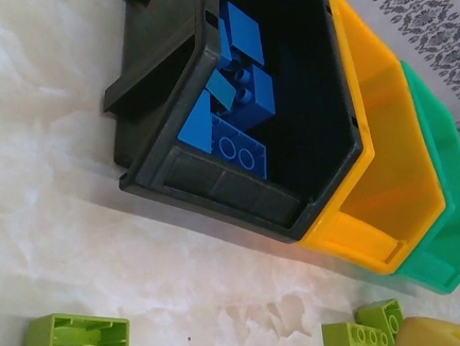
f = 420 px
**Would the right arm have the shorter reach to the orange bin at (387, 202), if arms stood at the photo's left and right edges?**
yes

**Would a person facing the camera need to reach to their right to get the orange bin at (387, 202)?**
no

